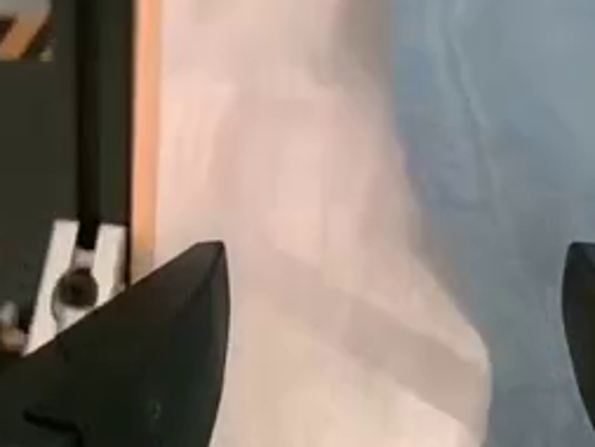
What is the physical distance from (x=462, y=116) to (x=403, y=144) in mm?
17

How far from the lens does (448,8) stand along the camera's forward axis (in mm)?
185

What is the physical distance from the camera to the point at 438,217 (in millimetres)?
206

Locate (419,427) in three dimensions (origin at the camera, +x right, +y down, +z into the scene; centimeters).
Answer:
(3.6, 5.9, 23.1)

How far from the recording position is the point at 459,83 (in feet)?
0.632

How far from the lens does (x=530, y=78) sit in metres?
0.191

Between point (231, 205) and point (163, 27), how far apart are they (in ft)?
0.166

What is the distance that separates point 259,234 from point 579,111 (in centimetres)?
9.1

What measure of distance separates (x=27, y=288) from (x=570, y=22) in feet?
0.537

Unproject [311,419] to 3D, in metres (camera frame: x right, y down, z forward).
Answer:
(0.004, 0.057, 0.231)

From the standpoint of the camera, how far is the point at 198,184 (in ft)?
0.672

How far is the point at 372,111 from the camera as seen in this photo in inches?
7.72

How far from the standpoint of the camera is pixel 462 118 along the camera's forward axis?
19.6 centimetres

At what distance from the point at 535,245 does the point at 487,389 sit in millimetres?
47

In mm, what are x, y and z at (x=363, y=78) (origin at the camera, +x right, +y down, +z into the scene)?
(17, -37, 193)

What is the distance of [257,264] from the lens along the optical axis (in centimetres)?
21.4

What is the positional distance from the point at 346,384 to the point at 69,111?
0.109 meters

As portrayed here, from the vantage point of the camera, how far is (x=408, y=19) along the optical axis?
0.186 meters
